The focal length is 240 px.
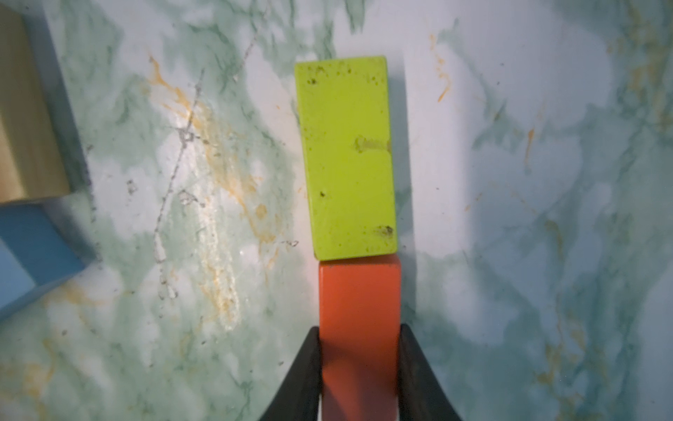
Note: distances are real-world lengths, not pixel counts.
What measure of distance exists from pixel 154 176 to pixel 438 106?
0.365 ft

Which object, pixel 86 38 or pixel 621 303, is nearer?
pixel 86 38

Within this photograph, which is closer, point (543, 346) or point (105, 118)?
point (105, 118)

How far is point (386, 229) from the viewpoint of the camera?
80 mm

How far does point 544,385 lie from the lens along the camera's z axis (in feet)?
0.356

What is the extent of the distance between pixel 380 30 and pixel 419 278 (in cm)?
9.1

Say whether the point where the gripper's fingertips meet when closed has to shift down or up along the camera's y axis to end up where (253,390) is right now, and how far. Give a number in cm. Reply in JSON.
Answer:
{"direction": "down", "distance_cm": 2.2}

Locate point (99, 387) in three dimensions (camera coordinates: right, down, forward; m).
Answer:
(-0.102, 0.069, 0.096)

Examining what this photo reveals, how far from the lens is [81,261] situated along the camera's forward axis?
9.0cm

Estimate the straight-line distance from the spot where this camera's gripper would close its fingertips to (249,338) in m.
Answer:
0.042

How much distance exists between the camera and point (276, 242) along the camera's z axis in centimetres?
9.4

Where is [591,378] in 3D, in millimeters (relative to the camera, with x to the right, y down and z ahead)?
(113, 75, 109)

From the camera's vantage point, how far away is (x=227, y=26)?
84 millimetres

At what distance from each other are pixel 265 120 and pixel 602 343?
174 millimetres

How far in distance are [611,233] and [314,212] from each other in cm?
12.7

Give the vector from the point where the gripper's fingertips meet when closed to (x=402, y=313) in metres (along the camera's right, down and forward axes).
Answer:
(0.022, -0.008, 0.005)

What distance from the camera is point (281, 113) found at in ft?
0.289

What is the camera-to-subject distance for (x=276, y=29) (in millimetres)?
85

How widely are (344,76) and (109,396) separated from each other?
0.489 ft

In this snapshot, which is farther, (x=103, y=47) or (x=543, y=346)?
(x=543, y=346)

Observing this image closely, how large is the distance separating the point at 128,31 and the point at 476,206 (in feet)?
0.468

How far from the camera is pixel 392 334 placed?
0.270ft

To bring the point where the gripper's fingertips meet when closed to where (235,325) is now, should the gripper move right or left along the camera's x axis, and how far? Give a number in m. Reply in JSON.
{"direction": "left", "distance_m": 0.048}

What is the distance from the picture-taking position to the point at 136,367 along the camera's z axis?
0.315 ft

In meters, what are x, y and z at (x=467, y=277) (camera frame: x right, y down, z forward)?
(0.050, 0.028, 0.100)
